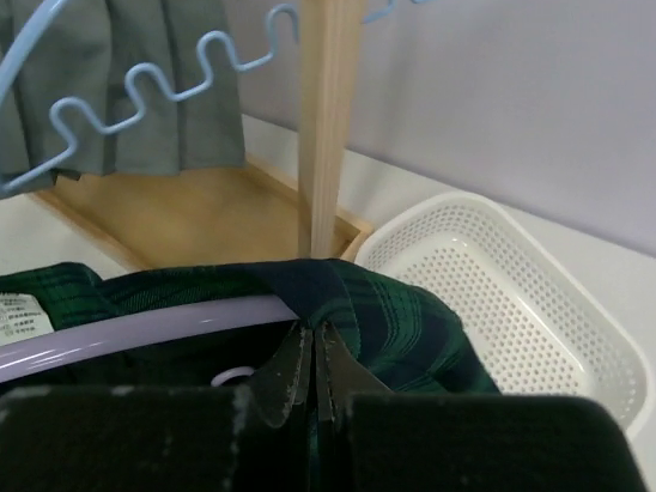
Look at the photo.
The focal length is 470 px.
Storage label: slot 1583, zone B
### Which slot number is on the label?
Slot 1583

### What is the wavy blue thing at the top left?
It is a light blue clothes hanger.

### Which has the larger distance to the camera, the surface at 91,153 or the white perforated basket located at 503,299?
white perforated basket located at 503,299

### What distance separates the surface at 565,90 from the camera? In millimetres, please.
569

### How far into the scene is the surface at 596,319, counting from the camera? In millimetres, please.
559

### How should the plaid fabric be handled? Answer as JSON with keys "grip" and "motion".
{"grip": "pinch a fold gently but securely", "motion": "lift slowly to avoid snagging"}

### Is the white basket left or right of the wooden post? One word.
Right

